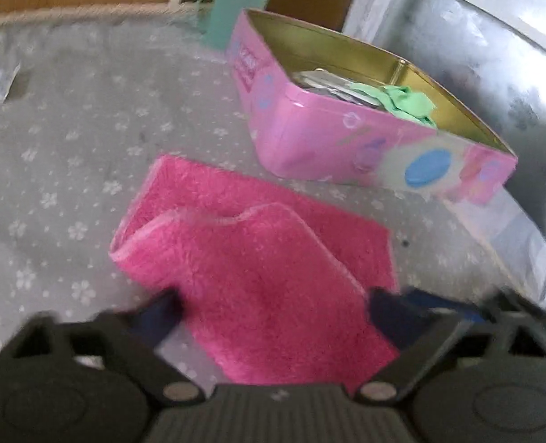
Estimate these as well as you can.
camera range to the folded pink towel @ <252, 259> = 0.155 m.
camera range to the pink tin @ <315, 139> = 0.221 m.
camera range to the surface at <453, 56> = 0.478 m.
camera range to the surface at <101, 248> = 0.153 m.
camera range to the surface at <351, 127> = 0.219 m.
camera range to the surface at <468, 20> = 0.429 m.
